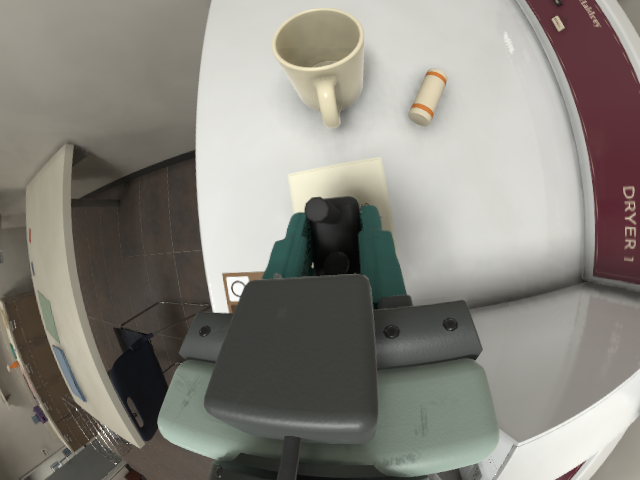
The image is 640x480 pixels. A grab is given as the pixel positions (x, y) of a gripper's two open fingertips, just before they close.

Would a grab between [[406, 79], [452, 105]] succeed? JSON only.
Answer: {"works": true}

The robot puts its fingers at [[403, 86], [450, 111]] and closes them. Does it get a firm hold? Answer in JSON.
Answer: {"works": true}

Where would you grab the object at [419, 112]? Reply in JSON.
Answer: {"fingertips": [[408, 89], [445, 108]]}

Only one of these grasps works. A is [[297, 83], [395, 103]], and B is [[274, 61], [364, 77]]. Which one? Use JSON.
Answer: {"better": "B", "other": "finger_hits_object"}

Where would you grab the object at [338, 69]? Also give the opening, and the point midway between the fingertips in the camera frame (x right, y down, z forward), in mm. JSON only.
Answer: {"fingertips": [[277, 71], [371, 56]], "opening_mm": 90, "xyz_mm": [3, -165, 186]}

